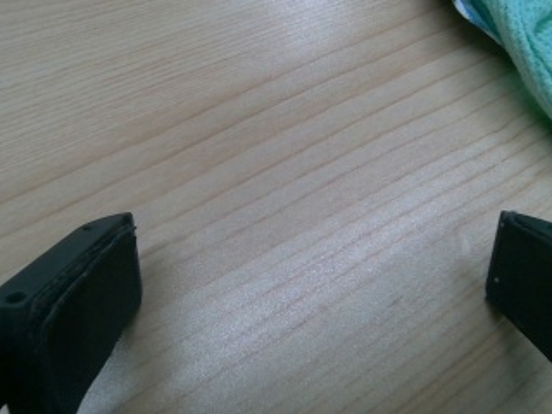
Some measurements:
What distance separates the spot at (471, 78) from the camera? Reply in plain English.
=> Estimated at 0.132 meters.
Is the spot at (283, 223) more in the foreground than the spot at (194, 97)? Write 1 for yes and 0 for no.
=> 1
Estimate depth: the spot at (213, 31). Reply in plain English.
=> Maybe 0.144 meters.
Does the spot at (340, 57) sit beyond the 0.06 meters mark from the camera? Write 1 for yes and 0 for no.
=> 1
